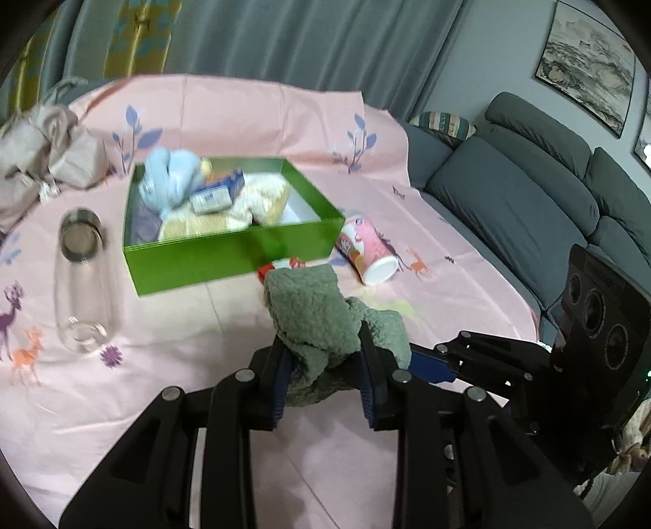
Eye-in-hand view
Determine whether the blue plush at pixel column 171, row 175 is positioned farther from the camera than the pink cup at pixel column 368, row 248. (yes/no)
No

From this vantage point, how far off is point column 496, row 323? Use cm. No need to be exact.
38cm

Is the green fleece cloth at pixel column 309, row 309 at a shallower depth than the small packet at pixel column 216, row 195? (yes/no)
Yes

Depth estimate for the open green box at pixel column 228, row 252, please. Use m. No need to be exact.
0.25m

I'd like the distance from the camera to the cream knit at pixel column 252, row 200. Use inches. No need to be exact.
11in

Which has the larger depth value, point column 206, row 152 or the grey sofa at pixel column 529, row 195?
The grey sofa at pixel column 529, row 195

